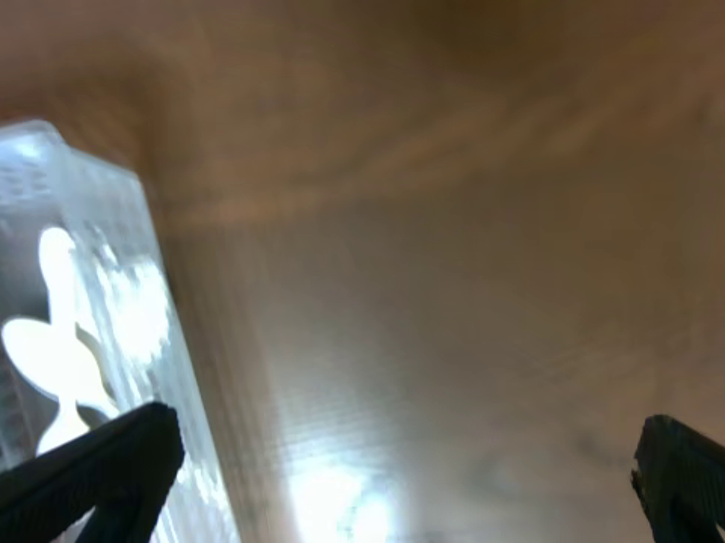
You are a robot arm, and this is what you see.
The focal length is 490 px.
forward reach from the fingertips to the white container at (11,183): 187 millimetres
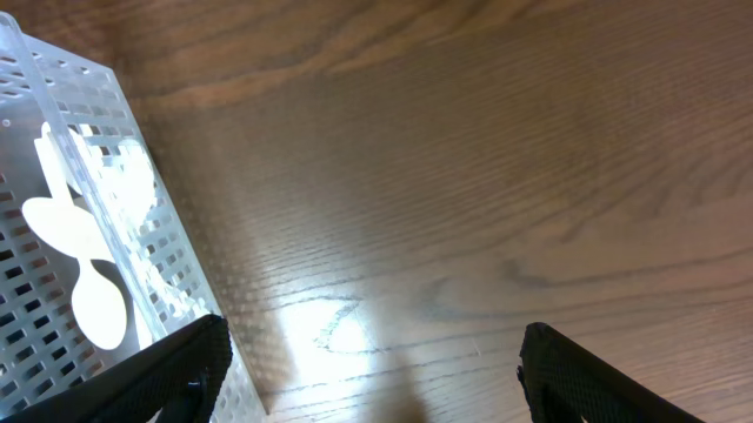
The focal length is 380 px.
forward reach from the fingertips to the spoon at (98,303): 169 millimetres
